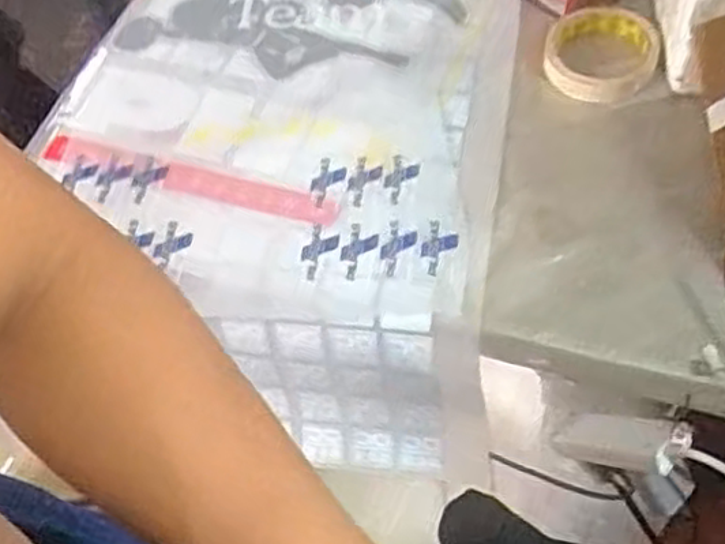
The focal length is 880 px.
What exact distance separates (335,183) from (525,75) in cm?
19.2

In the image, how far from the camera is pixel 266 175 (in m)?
0.733

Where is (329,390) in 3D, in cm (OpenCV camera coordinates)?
(-2.7, 9.7, 71.7)

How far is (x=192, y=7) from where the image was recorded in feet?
2.878

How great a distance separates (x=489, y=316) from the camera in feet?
2.099

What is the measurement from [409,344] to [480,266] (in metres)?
0.077

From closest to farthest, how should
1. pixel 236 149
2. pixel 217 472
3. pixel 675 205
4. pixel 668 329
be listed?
pixel 217 472
pixel 668 329
pixel 675 205
pixel 236 149

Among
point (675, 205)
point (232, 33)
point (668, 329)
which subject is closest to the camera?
point (668, 329)

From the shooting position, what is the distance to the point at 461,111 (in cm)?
75.3

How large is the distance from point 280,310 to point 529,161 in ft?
0.790

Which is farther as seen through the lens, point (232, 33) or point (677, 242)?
point (232, 33)

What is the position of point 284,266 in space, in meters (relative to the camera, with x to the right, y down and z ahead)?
(-0.059, -0.003, 0.673)

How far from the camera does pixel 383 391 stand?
702 millimetres

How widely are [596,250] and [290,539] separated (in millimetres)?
408

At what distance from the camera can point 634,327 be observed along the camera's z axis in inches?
24.01

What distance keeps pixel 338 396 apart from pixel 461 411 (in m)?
0.101

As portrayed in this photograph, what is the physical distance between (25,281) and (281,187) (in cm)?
41.7

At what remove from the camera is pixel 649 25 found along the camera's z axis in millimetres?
779

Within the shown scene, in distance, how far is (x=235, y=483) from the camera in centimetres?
33.3

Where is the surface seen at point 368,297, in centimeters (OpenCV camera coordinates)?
(0.5, 2.0, 64.9)

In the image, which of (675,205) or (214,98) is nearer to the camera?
(675,205)

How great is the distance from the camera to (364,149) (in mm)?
737
